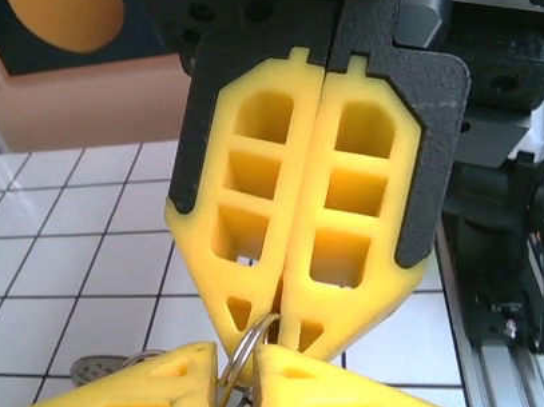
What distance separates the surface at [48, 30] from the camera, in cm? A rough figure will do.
It's roughly 77 cm from the lens.
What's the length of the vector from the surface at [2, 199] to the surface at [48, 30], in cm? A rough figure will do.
Estimated: 27 cm.
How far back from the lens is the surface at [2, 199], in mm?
It's 765 mm away.
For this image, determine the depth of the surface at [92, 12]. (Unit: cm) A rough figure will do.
74 cm, roughly.
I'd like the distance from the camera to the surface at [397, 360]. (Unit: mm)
Looks like 494 mm.
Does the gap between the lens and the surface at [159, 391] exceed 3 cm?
Yes
